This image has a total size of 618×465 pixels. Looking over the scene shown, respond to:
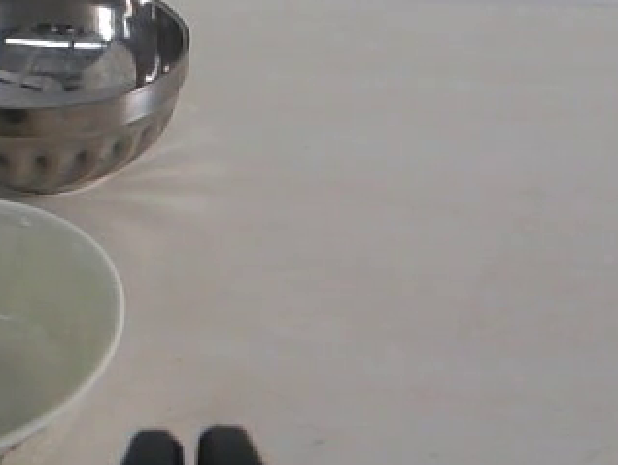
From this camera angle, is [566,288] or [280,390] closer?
[280,390]

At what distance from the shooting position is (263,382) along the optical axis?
0.363 meters

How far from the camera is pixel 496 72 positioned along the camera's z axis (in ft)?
1.971

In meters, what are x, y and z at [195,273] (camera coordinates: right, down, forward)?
(-0.049, 0.018, 0.413)

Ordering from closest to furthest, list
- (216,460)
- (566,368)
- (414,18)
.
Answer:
(216,460)
(566,368)
(414,18)

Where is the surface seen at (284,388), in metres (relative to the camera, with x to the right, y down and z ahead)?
(-0.009, 0.059, 0.363)

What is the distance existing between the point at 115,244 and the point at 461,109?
0.232 metres

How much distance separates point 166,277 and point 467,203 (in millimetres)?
158

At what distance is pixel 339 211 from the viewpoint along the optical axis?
46.3 cm

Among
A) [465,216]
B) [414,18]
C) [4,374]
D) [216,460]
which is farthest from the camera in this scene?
[414,18]

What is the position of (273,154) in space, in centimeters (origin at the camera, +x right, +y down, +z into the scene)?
(-1.9, -4.1, 50.0)

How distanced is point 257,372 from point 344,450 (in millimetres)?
48

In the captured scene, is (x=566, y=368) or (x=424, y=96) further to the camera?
(x=424, y=96)

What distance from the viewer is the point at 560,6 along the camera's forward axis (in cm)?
69.5

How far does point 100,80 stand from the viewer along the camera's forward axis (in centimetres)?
47.0

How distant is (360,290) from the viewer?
1.363 ft

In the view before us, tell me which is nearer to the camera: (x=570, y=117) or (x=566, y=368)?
(x=566, y=368)

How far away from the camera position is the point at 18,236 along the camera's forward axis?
1.146ft

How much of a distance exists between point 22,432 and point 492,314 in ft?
0.708

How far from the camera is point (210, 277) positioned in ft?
1.351

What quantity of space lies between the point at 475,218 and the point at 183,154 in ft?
0.487

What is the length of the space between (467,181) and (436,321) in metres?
0.114

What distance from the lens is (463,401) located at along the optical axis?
0.368 m
